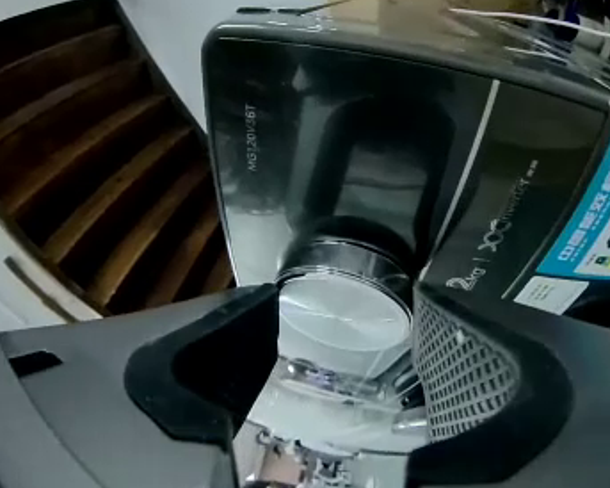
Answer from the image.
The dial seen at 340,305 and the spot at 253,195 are five centimetres apart.
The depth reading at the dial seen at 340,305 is eleven centimetres.
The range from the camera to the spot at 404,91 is seven centimetres.
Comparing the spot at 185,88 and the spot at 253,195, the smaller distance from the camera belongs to the spot at 253,195.
